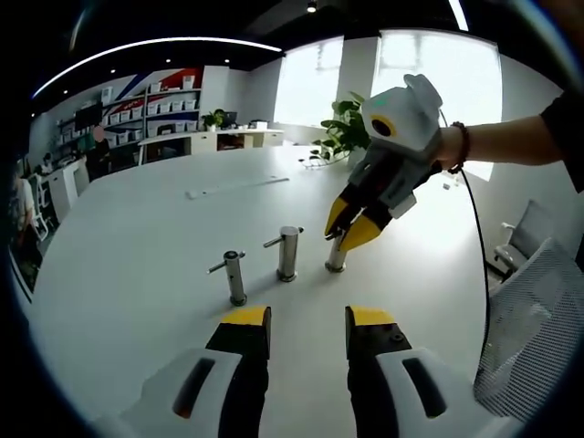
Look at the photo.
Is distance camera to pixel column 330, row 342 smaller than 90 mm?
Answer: No.
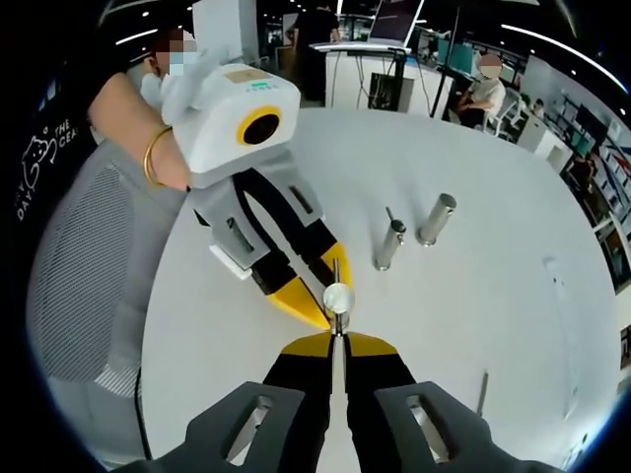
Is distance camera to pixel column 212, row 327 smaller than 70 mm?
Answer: No.
